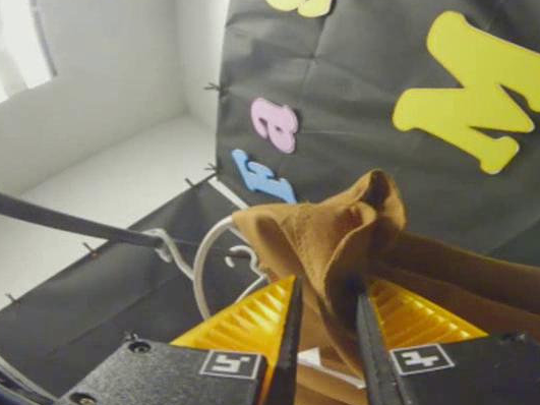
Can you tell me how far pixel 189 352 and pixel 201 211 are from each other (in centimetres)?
135.0

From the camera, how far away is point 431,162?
0.596 m

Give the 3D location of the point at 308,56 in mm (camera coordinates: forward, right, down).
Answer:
(632, 79, -380)

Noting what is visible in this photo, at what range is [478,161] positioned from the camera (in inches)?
19.81

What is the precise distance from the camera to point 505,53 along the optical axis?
309mm

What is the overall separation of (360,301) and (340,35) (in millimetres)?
612

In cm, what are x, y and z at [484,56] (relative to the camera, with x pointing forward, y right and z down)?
(34.4, 33.6, -26.4)

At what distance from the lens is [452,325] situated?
0.085 metres

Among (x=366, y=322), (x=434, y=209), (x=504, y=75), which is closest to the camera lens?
(x=366, y=322)

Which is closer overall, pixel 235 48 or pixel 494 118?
pixel 494 118

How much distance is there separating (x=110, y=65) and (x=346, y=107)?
1270mm

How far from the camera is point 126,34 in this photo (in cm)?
113.0

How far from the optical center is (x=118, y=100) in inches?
57.80

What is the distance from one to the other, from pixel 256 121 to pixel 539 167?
0.796 m

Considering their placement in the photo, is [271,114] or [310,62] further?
[271,114]

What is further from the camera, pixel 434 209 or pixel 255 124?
pixel 255 124

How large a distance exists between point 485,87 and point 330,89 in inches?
14.23

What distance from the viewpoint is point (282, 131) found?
2.905 feet

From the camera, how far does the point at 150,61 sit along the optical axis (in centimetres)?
139.0

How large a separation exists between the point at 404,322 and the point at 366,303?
0.019m

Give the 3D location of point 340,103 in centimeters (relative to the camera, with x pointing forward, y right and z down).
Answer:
(66.5, 15.8, -25.9)

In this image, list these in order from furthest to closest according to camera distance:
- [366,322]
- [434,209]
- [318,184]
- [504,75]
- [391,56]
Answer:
[318,184]
[434,209]
[391,56]
[504,75]
[366,322]

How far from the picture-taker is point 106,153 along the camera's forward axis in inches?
66.83
